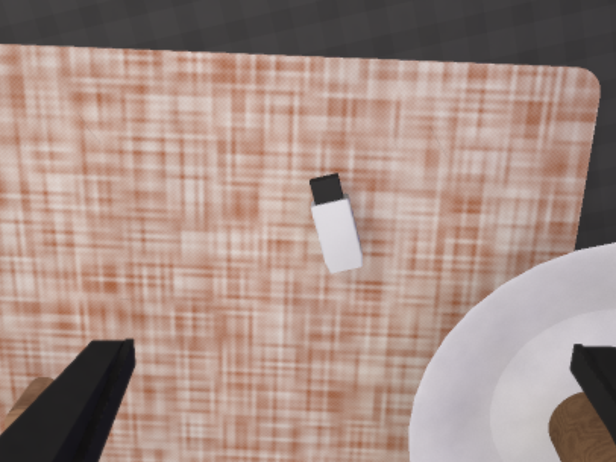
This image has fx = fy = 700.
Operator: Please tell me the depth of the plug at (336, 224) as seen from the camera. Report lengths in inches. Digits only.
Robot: 13.2
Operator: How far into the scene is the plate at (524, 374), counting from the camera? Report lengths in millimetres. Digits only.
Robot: 369
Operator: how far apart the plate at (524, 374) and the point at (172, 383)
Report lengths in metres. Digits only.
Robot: 0.187
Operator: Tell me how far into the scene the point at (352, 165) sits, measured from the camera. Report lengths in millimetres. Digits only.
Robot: 336
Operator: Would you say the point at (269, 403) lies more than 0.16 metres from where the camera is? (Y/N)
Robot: Y
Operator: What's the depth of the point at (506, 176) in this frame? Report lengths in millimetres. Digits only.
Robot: 335
